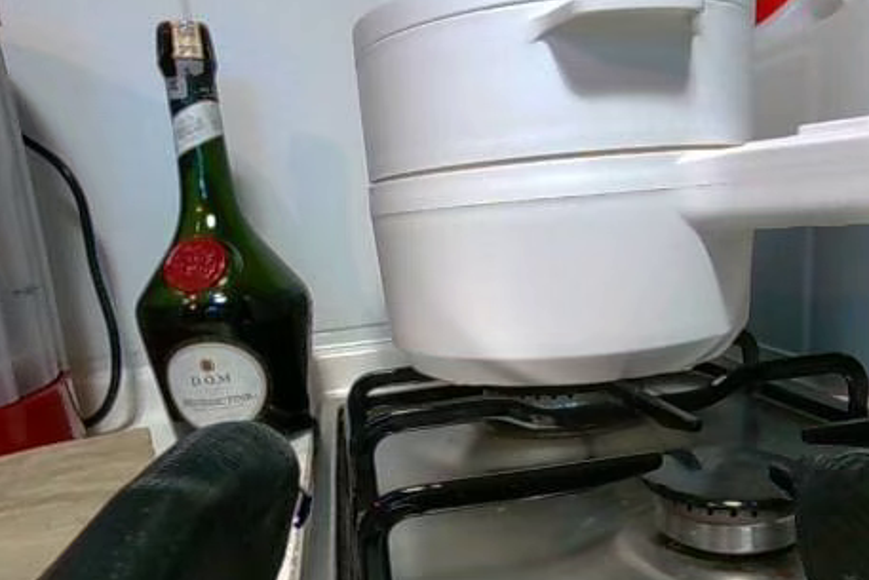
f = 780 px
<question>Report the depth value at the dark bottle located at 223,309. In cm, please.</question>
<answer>Looks like 42.8 cm.</answer>
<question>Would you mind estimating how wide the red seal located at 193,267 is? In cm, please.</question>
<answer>Maybe 3.5 cm.</answer>
